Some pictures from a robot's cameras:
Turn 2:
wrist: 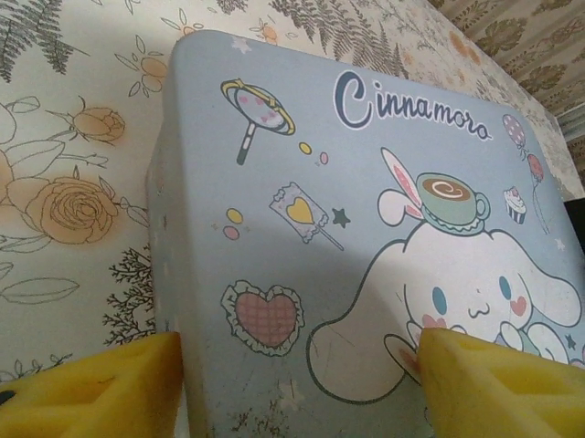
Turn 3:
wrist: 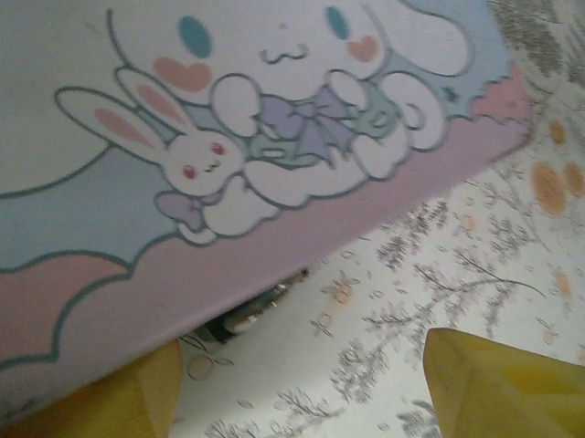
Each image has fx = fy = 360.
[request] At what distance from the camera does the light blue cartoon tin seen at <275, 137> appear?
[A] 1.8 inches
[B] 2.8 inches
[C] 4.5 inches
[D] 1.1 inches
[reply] [B]
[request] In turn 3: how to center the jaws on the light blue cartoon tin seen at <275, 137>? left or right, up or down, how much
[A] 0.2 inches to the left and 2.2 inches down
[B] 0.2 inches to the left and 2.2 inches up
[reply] [B]
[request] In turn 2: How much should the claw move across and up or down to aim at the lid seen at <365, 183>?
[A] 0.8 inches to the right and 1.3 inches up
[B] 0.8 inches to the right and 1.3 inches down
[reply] [A]
